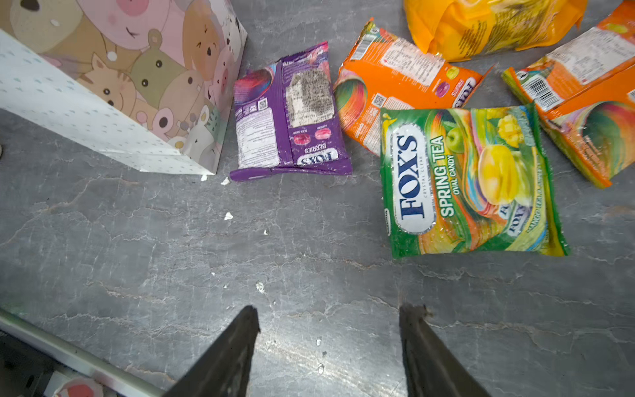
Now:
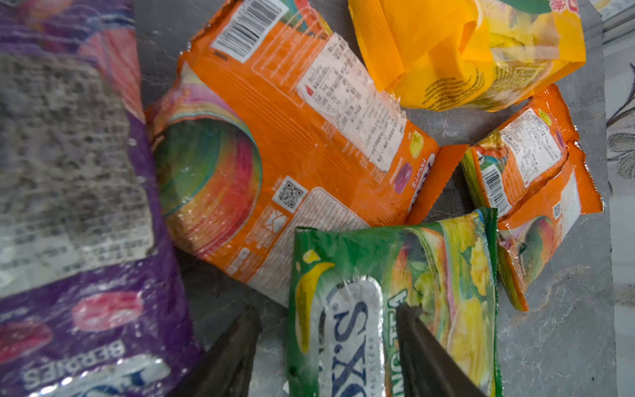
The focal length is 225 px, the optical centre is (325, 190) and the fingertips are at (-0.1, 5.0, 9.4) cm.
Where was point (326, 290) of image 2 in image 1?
[393, 128]
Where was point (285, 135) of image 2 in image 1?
[376, 78]
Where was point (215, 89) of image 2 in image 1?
[351, 70]
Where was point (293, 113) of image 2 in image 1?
[379, 70]
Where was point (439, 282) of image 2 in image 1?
[466, 132]
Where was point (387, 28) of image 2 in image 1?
[423, 24]
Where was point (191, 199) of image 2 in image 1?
[343, 106]
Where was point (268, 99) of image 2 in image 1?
[369, 68]
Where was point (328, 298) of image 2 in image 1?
[393, 129]
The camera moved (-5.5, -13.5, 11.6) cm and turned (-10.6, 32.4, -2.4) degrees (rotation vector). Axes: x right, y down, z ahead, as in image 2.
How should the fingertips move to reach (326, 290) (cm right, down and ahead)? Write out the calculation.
Match in image 1: (393, 128)
Lens distortion: small
With the camera's turn undone = (393, 128) rotated by (10.6, -32.4, 2.4) degrees = (266, 81)
Shift in y = 81 - 290 = -209 px
Pixels from centre = 81 - 190 = -109 px
Depth = (focal length · move down - pixels from centre · move ahead) / shift = (225 · (-13.5) - (-109) · 11.6) / (-209) = (-3037.5 - (-1264.4)) / (-209) = -1773.1 / (-209) = 8.5 cm
Right of the camera ≈ 0.0 cm
Down from the camera ≈ 3.5 cm
From the fingertips = (right, down, depth) - fingertips = (0.0, 3.5, 8.5) - (-0.1, 5.0, 9.4) = (0.1, -1.5, -0.9) cm
Is that point where the fingertips would close? maybe
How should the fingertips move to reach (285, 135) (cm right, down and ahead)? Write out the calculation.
Match in image 1: (376, 78)
Lens distortion: small, but non-square pixels can throw off triangulation
Depth ≈ 9.5 cm
Right of the camera = (x - centre x) · depth / focal length = (285 - 325) · 9.5 / 225 = -1.7 cm
Down from the camera = (y - centre y) · depth / focal length = (135 - 190) · 9.5 / 225 = -2.3 cm
From the fingertips = (right, down, depth) - fingertips = (-1.7, -2.3, 9.5) - (-0.1, 5.0, 9.4) = (-1.6, -7.3, 0.1) cm
Is that point where the fingertips would close? no
